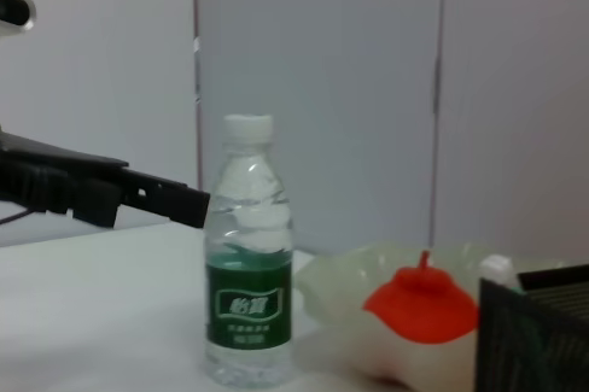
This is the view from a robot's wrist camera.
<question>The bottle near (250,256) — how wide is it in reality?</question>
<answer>5.8 centimetres</answer>
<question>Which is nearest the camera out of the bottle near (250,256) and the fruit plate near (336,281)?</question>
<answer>the bottle</answer>
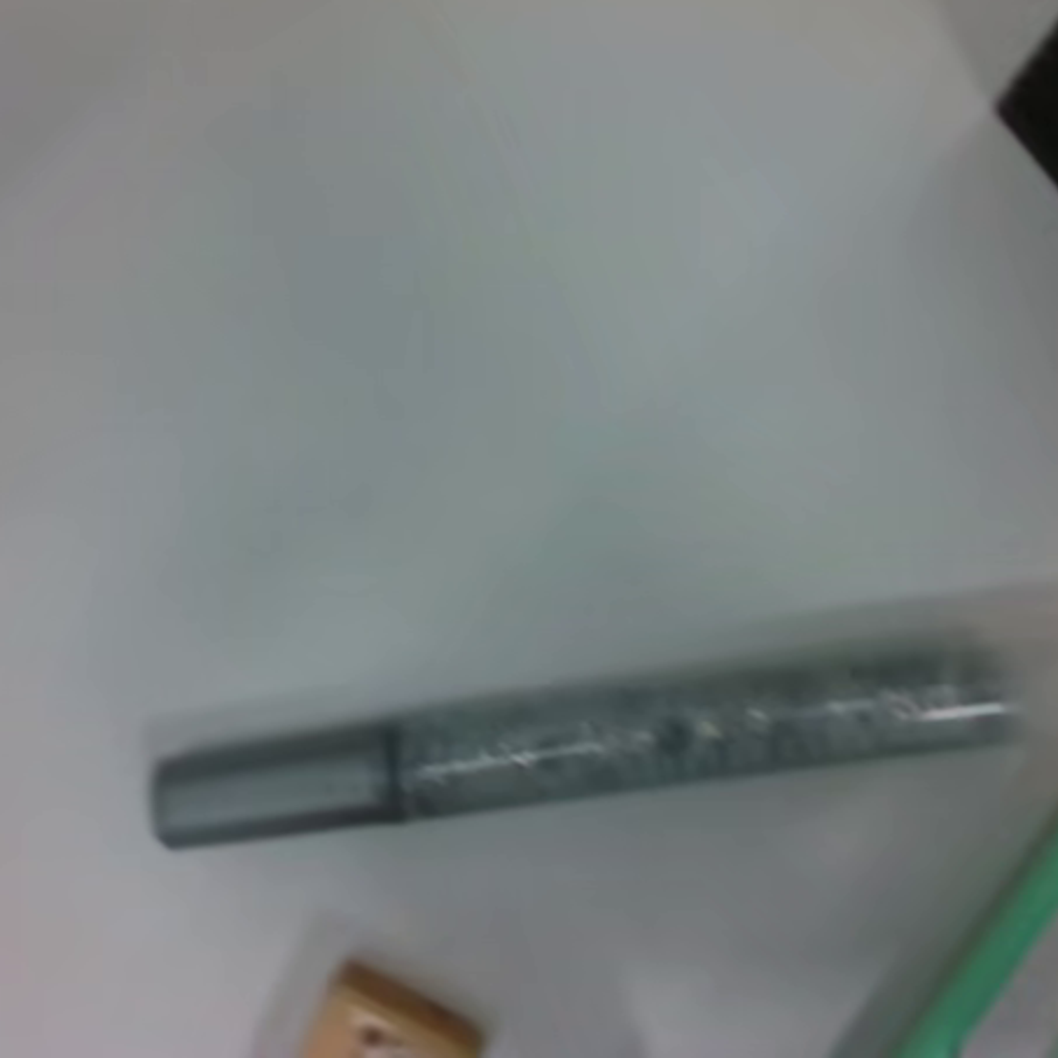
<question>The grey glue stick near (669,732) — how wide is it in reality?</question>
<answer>1.5 centimetres</answer>
